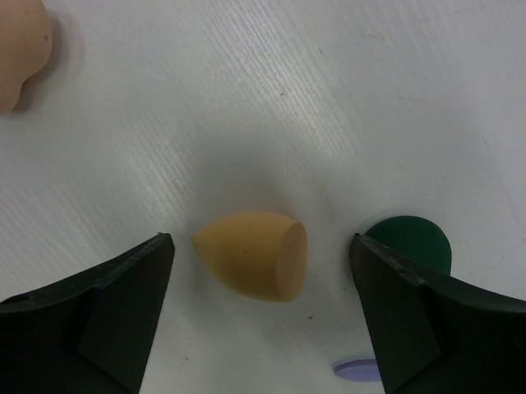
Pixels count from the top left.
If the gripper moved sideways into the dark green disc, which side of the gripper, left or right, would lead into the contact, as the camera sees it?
right
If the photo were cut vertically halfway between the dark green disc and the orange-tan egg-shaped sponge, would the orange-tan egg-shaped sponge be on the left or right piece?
left
